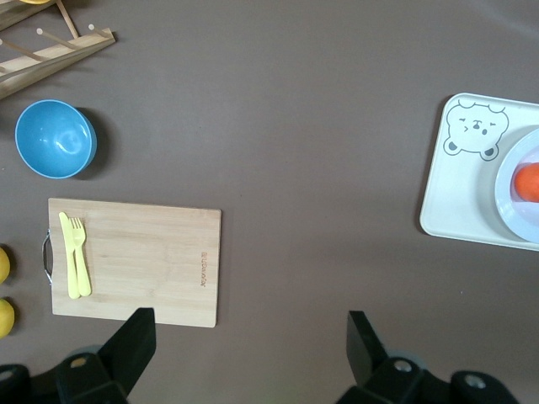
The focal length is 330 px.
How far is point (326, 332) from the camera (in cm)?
65.6
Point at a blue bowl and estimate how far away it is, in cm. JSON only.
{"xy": [55, 136], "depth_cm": 59.4}
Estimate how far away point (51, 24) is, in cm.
58.7
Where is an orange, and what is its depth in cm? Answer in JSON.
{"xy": [526, 178], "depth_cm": 56.9}
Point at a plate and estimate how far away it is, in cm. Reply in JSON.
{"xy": [519, 214], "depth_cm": 61.2}
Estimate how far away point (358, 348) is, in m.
0.130
